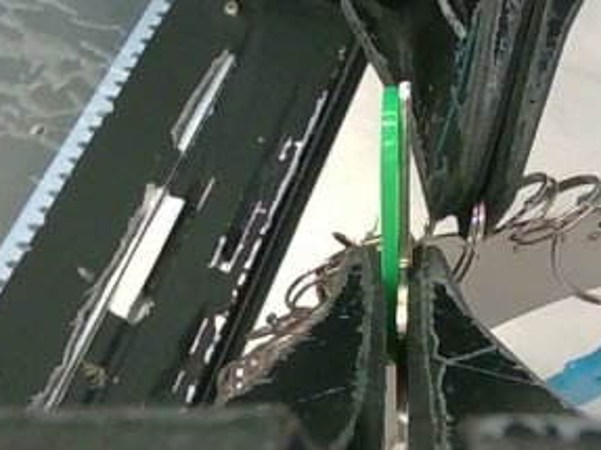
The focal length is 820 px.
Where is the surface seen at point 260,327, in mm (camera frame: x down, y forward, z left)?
(49, 404, 18)

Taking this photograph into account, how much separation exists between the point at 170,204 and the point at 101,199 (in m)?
0.04

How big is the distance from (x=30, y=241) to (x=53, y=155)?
52mm

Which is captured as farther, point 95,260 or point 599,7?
point 599,7

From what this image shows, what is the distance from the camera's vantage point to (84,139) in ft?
1.55

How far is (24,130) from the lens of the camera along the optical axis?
0.48 m

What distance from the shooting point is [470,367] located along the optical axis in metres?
0.09

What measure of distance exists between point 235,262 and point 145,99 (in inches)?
4.62

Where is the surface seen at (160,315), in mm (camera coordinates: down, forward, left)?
(44, 423, 68)

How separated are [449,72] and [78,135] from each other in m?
0.35

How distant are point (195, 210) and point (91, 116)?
8.8 cm

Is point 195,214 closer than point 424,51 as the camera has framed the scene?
No

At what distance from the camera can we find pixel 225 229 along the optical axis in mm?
441

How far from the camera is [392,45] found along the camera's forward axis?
185 millimetres

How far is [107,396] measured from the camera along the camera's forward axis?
40.8cm

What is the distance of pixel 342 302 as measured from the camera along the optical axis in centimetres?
11.4

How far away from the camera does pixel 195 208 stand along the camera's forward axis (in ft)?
1.47

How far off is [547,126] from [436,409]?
40.3 cm

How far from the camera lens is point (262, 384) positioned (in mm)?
88

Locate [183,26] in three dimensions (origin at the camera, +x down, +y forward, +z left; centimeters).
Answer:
(-12.1, 50.2, 7.0)

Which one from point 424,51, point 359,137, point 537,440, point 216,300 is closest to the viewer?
point 537,440

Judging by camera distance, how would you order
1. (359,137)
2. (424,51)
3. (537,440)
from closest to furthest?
1. (537,440)
2. (424,51)
3. (359,137)
